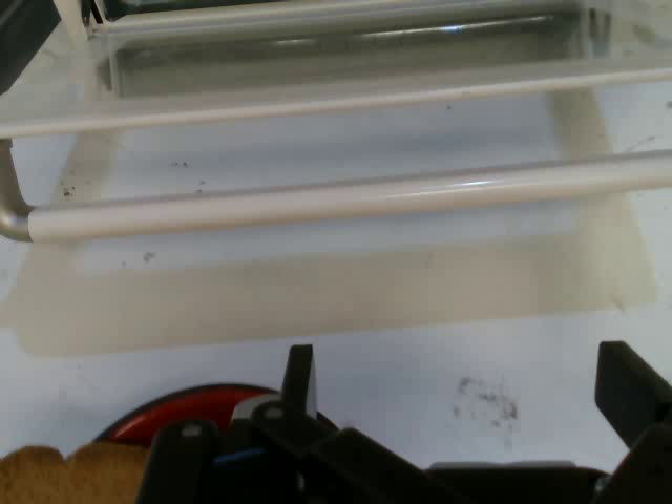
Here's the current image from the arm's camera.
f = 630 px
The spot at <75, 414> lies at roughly 370 millimeters from the camera.
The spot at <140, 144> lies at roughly 496 millimeters from the camera.
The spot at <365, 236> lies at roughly 431 millimeters from the camera.
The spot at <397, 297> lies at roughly 401 millimeters from the camera.
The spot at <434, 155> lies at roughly 471 millimeters from the camera.
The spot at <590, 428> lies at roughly 346 millimeters from the camera.
